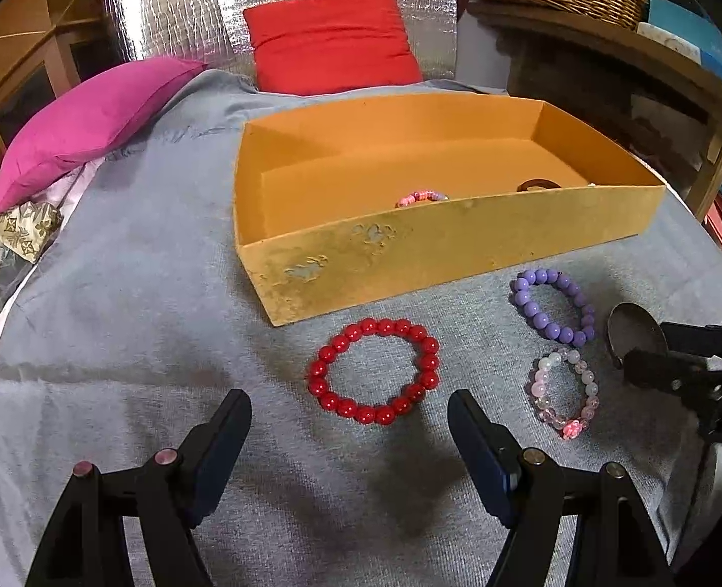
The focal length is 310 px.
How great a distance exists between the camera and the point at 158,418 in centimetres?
13.9

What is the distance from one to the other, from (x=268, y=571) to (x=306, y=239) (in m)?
0.152

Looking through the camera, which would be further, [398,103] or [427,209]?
[398,103]

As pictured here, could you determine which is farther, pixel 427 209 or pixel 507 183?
pixel 507 183

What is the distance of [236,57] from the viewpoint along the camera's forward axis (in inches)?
26.03

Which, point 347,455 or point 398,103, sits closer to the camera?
point 347,455

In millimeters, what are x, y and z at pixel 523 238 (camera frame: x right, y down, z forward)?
(101, -35, 173)

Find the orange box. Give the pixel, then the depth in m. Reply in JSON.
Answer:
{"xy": [448, 253], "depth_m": 0.166}

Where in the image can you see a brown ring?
(540,184)

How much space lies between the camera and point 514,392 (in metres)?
0.140

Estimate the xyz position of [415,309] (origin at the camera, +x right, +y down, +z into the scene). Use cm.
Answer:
(3.1, 0.9, 17.6)

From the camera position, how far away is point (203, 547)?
9.5 centimetres

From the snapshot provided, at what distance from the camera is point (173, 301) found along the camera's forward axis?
7.71 inches

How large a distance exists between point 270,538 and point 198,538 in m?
0.038

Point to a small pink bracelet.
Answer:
(420, 197)

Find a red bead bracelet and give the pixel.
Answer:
[377, 326]

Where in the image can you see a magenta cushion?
[93, 120]

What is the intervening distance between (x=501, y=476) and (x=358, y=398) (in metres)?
0.090

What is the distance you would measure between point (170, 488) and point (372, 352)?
0.121 meters

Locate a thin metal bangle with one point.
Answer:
(636, 317)

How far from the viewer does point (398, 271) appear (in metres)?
0.167

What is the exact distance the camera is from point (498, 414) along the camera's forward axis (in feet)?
0.437

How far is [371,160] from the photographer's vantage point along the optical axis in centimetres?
29.2
